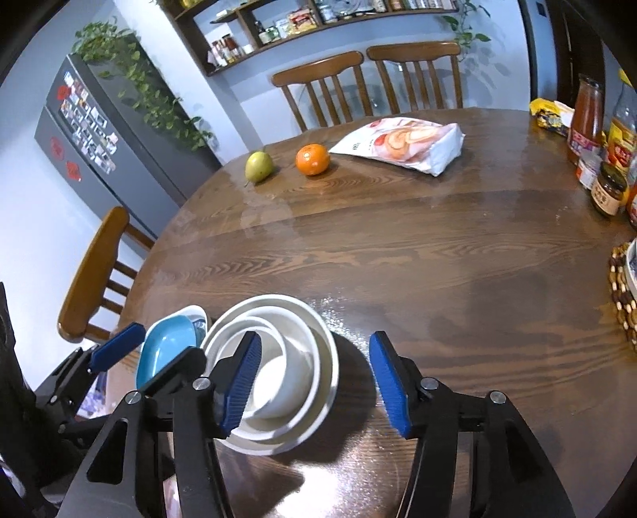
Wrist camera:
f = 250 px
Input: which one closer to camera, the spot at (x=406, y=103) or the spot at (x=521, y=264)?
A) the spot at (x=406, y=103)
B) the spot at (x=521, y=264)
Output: B
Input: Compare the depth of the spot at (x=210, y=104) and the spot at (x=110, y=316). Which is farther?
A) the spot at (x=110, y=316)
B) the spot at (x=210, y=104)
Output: A
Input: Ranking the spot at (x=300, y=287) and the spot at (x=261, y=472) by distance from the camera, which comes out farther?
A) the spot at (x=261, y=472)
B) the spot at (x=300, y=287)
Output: B
